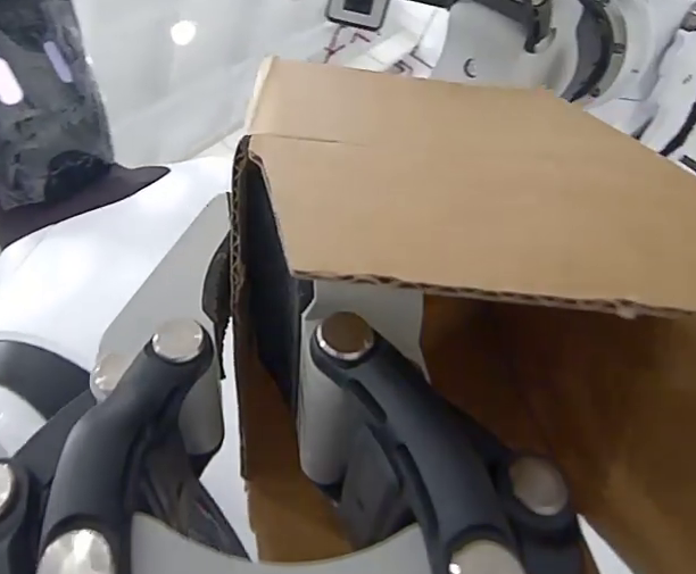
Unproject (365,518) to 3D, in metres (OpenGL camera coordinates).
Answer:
(0.002, -0.034, -0.088)

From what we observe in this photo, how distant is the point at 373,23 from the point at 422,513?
294mm

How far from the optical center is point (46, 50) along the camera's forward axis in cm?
39.7

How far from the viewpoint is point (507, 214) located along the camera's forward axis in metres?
0.090

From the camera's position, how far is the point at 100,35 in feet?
13.366

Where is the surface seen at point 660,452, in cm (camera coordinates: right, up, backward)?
(6.2, -3.3, -11.8)

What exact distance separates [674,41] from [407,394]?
33.2 centimetres

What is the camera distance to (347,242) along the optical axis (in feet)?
0.253

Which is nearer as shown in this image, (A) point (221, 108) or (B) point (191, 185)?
(B) point (191, 185)

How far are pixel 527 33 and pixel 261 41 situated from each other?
20.379ft

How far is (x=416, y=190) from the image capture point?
0.093 metres

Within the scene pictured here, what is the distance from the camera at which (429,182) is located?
0.096 m

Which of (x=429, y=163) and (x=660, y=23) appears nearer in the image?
(x=429, y=163)

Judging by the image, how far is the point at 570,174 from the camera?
10.8 cm

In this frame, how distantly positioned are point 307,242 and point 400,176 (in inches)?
1.15

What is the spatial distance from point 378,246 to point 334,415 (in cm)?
2.8

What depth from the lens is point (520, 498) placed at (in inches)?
2.93

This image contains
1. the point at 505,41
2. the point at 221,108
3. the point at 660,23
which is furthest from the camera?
the point at 221,108

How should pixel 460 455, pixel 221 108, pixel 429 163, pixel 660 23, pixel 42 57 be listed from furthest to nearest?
1. pixel 221 108
2. pixel 42 57
3. pixel 660 23
4. pixel 429 163
5. pixel 460 455

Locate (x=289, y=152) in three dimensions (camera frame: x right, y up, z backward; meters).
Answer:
(-0.012, 0.025, -0.100)

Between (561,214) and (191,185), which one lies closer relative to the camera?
(561,214)

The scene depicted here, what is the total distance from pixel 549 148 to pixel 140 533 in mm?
104

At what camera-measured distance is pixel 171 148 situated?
562.1 centimetres
